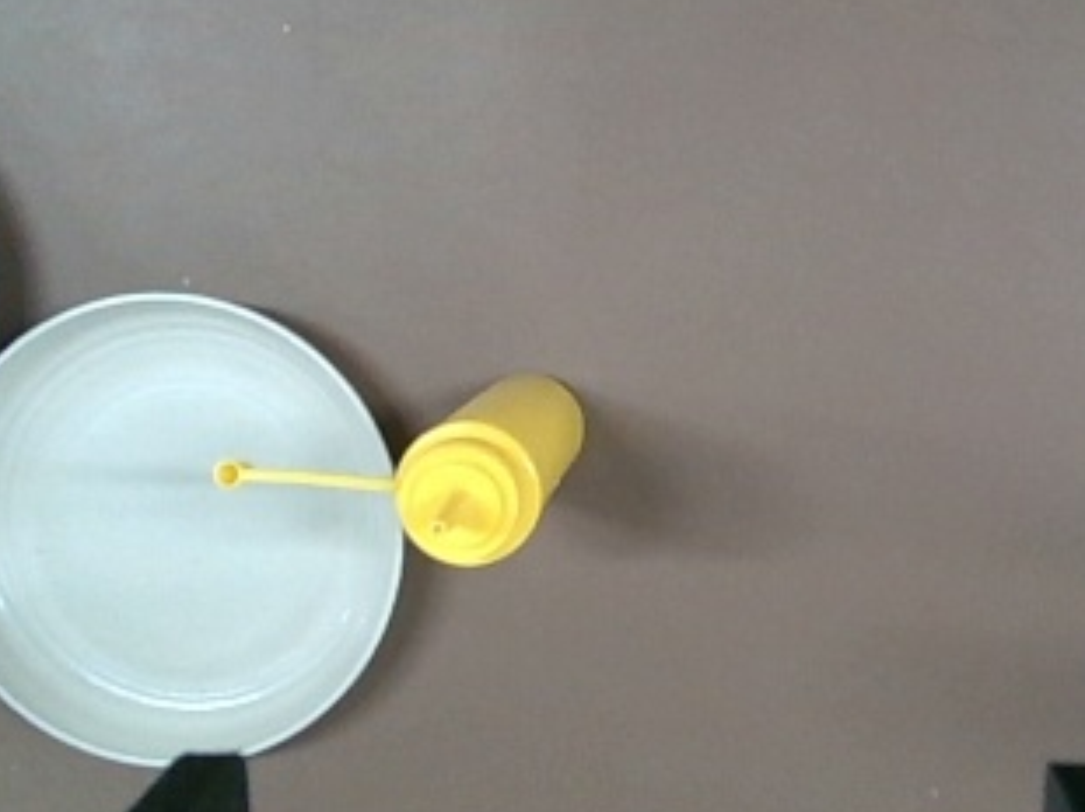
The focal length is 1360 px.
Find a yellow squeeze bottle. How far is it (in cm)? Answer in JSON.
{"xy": [477, 477], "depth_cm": 43.3}
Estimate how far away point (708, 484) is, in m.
0.577
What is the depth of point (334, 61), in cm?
56.8
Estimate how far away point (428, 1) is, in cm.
56.6
